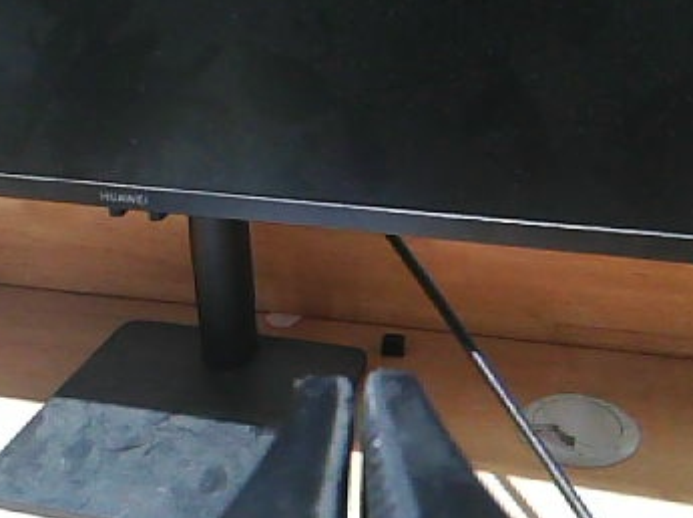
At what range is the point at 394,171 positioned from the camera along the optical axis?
444mm

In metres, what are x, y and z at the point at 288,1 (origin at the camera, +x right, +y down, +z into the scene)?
(-0.025, -0.112, 0.425)

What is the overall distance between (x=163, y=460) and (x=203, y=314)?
102mm

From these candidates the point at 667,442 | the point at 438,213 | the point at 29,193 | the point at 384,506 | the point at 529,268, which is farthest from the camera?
the point at 529,268

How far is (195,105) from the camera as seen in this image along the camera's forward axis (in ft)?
1.503

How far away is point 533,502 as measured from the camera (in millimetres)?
517

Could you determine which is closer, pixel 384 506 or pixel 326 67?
pixel 384 506

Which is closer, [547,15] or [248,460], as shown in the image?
[547,15]

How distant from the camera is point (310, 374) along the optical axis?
2.035 feet

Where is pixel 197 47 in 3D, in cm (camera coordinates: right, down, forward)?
(-6.7, -9.6, 44.6)

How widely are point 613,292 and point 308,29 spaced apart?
30.3cm

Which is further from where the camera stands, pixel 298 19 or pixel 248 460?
pixel 248 460

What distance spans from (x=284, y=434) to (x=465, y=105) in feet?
1.105

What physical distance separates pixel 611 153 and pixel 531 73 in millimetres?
48

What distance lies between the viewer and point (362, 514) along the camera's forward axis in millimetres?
107

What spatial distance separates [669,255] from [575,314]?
0.758 ft

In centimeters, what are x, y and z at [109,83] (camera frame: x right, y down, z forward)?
(-11.2, -8.3, 46.8)

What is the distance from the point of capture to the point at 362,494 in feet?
0.344

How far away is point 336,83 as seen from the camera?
1.427 ft

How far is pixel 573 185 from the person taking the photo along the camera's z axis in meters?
0.423

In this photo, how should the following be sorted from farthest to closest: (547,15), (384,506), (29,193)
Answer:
(29,193)
(547,15)
(384,506)

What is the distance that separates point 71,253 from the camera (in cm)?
73.1

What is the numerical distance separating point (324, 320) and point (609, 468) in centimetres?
22.6
